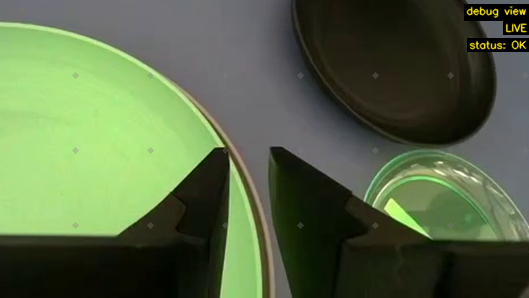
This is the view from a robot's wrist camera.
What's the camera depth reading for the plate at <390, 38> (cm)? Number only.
33.0
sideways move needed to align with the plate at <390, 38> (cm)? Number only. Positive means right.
15.0
